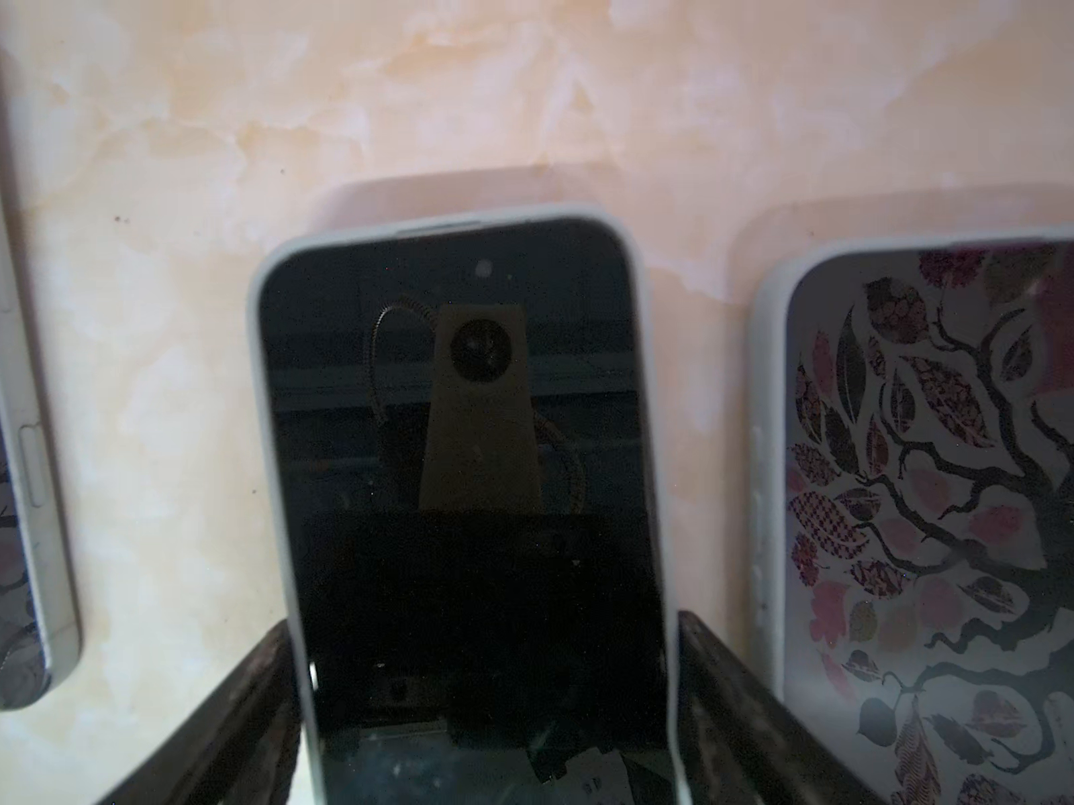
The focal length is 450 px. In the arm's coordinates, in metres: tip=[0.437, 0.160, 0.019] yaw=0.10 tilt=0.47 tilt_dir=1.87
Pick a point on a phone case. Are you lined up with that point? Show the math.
Phone case: pixel (950, 378)
Going straight down, the gripper lands at: (481, 640)
Gap right in the image ≈ 0.085 m
Gap up in the image ≈ 0.051 m
Image right, in the arm's axes = (cos(yaw), sin(yaw)) = (cos(0.10), sin(0.10)) = (0.995, 0.100)
Image up, in the arm's axes = (-sin(yaw), cos(yaw)) = (-0.100, 0.995)
Move = gap right × image right + gap up × image up = 0.085 × (0.995, 0.100) + 0.051 × (-0.100, 0.995) = (0.079, 0.059) m
New position = tip + move = (0.437, 0.160) + (0.079, 0.059) = (0.516, 0.219) m
Distance to move = √(0.079² + 0.059²) = 0.099 m
Lined up (within 0.02 m)? 0.099 ≥ 0.02, so no
